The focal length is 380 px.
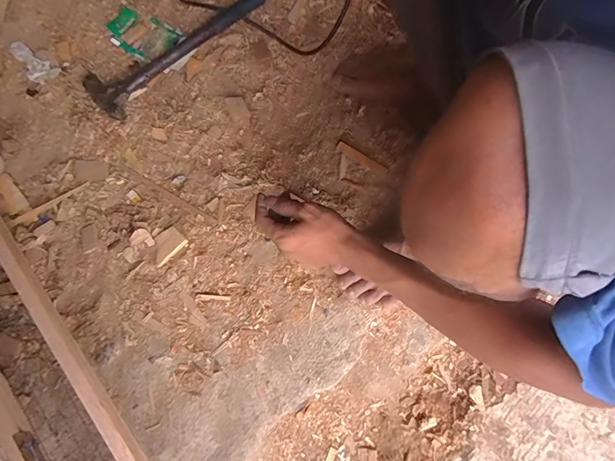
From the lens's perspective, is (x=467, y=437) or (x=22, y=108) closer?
(x=467, y=437)

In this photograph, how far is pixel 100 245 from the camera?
55.9 cm

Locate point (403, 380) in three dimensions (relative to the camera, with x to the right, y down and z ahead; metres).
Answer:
(0.133, 0.210, 0.534)

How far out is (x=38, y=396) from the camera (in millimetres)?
500

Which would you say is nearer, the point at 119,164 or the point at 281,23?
the point at 119,164

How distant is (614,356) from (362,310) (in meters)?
0.326

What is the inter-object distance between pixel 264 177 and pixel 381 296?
10.01 inches

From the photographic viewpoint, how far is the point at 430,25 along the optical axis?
0.383 metres

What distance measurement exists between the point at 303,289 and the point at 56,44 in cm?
58.7

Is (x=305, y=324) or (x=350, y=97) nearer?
(x=305, y=324)

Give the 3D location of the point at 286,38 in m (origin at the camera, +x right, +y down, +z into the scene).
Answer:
(-0.039, -0.340, 0.665)

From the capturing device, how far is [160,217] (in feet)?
1.867

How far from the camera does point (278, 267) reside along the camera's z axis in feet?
1.814

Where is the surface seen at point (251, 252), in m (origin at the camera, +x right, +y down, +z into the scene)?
(-0.084, 0.033, 0.559)

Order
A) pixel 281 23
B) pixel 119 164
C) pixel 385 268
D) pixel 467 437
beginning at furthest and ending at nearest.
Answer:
pixel 281 23
pixel 119 164
pixel 467 437
pixel 385 268

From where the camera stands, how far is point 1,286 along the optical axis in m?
0.530

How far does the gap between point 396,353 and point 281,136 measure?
0.381 meters

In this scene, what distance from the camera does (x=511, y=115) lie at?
0.154 metres

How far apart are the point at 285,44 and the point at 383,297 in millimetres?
464

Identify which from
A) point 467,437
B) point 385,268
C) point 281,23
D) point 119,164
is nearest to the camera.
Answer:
point 385,268

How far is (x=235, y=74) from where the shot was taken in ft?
2.108

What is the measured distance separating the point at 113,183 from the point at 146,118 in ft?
0.402

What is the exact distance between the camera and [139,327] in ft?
1.753
